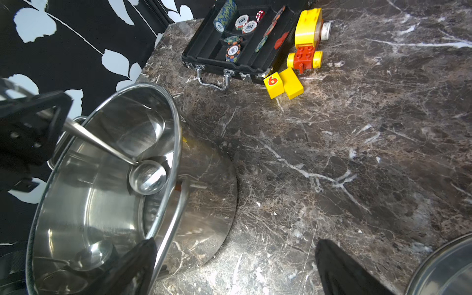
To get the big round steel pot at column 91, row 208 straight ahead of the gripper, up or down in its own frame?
Down
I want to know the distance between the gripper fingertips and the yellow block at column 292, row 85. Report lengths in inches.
11.7 inches
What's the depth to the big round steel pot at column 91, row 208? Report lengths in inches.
11.2 inches
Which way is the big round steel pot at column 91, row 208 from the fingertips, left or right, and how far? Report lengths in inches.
Left by 9.7 inches
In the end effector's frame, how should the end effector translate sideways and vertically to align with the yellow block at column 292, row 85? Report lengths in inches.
Right by 4.3 inches, then up by 2.1 inches
